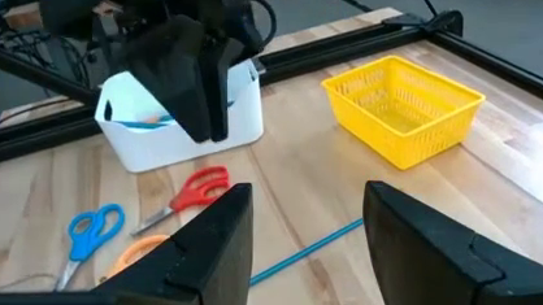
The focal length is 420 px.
How far away does the surface at 315,178 sit from the point where this was shot?
46.0 centimeters
Can you tell me which is farther away, the surface at 524,24 or the surface at 7,245?
The surface at 524,24
What's farther from the viewpoint: the surface at 282,1 or the surface at 525,7?
The surface at 282,1
What's the distance from my viewpoint to the surface at 52,133?
61.1 centimeters
